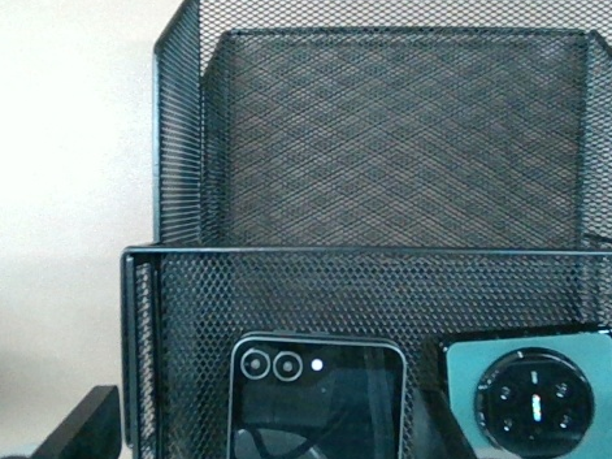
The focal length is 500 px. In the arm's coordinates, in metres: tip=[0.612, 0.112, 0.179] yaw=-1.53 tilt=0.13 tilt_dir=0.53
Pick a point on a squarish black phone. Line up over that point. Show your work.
Squarish black phone: pixel (315, 431)
Where the gripper would land: (284, 362)
Error right in the image ≈ 0.012 m
Error up in the image ≈ -0.030 m
Image right, in the arm's axes = (cos(yaw), sin(yaw)) = (cos(-1.53), sin(-1.53)) = (0.041, -0.999)
Image up, in the arm's axes = (-sin(yaw), cos(yaw)) = (0.999, 0.041)
Move = error right × image right + error up × image up = 0.012 × (0.041, -0.999) + (-0.030) × (0.999, 0.041) = (-0.029, -0.013) m
Goal = tip + move = (0.612, 0.112) + (-0.029, -0.013) = (0.583, 0.099) m
Length of the move = √((-0.029)² + (-0.013)²) = 0.032 m
Lined up before the move (within 0.02 m)? 0.032 ≥ 0.02, so no
